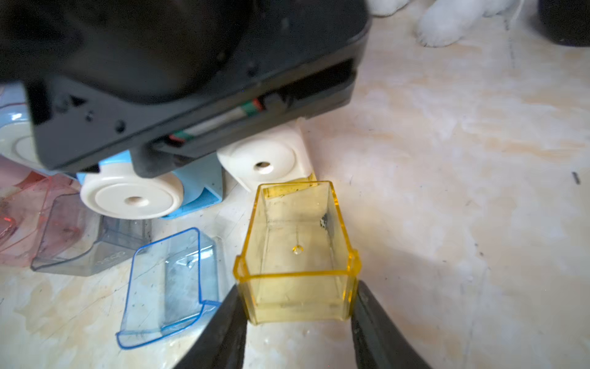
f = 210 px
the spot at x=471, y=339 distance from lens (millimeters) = 118
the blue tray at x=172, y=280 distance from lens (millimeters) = 162
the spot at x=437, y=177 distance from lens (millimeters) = 162
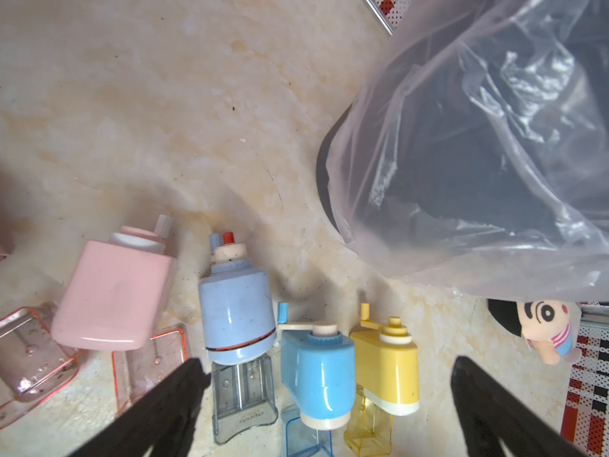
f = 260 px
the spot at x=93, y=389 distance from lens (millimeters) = 235
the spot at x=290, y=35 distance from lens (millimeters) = 349
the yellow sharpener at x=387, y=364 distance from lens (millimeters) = 263
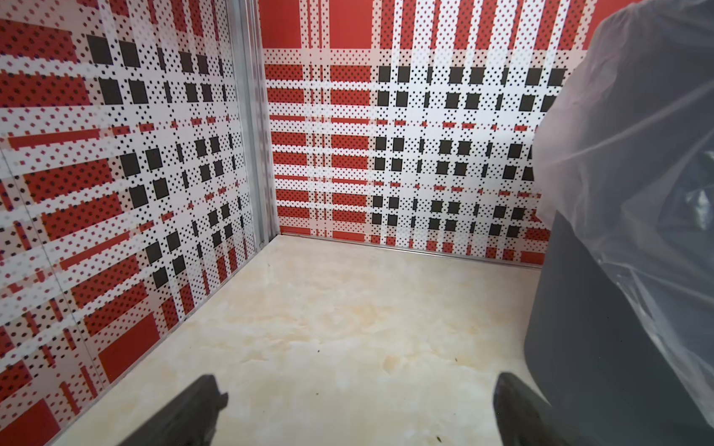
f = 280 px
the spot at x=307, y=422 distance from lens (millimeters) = 237
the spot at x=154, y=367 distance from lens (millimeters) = 278
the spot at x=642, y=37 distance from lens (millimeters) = 161
